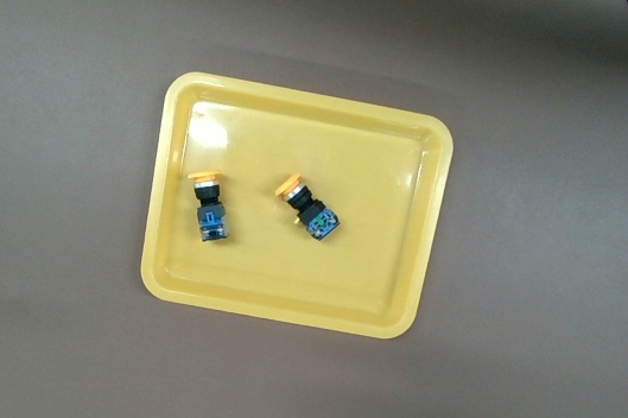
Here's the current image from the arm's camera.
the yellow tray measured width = 33.2 cm.
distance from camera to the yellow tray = 55.5 cm.
